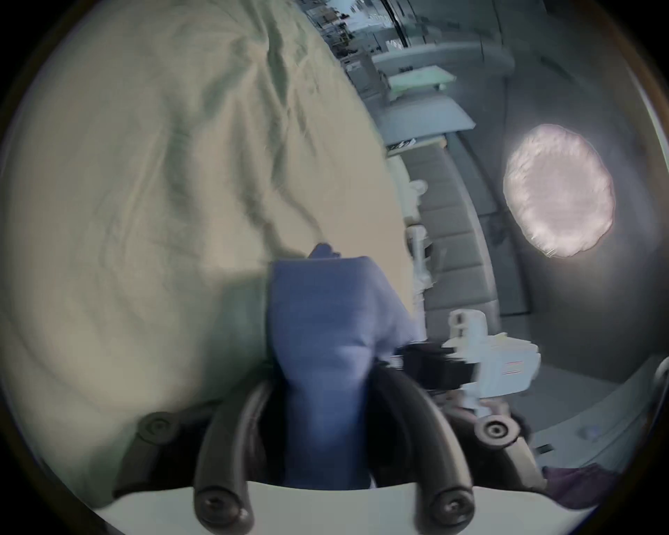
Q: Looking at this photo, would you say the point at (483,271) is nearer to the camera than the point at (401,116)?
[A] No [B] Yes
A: [B] Yes
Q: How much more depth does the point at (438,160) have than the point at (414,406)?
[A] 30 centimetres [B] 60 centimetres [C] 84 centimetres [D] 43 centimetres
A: [C] 84 centimetres
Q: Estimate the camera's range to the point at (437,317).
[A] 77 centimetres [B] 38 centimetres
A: [A] 77 centimetres
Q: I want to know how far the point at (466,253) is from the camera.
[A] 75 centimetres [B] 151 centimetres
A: [A] 75 centimetres
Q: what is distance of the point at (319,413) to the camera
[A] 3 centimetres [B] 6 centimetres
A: [B] 6 centimetres
